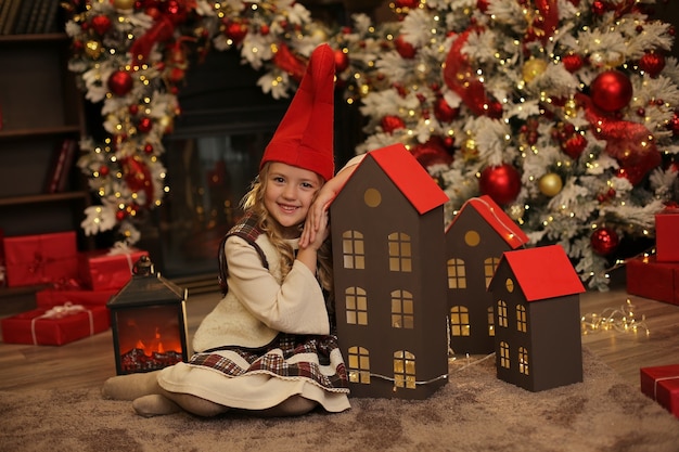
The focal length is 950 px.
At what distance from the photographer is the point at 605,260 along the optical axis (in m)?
3.81

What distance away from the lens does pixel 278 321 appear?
7.98 feet

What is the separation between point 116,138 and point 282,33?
90 cm

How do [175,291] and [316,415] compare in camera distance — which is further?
[175,291]

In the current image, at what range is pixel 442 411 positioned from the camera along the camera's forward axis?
7.63ft

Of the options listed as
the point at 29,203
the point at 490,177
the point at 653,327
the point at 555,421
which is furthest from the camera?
the point at 29,203

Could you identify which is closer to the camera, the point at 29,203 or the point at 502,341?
the point at 502,341

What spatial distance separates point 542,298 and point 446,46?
1835 mm

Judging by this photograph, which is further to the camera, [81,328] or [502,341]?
[81,328]

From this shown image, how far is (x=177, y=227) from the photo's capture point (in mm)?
4562

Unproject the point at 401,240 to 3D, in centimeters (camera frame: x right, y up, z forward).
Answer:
(16, -4, 237)

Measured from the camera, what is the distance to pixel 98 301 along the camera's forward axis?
3.89m

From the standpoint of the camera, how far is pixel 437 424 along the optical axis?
2.24 m

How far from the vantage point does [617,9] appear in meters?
3.74

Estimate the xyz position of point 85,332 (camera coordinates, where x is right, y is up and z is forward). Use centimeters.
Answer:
(-97, -41, 363)

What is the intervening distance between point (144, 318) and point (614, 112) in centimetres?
201

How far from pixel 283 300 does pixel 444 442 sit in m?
0.57

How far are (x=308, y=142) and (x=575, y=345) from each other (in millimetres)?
867

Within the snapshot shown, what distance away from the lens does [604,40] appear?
366 centimetres

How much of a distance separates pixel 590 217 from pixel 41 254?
2418mm

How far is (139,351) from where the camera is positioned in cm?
282

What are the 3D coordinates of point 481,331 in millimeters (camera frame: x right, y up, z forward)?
(418, -311, 2807)

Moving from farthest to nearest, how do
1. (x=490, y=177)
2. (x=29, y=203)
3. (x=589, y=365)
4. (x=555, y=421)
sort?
(x=29, y=203) → (x=490, y=177) → (x=589, y=365) → (x=555, y=421)
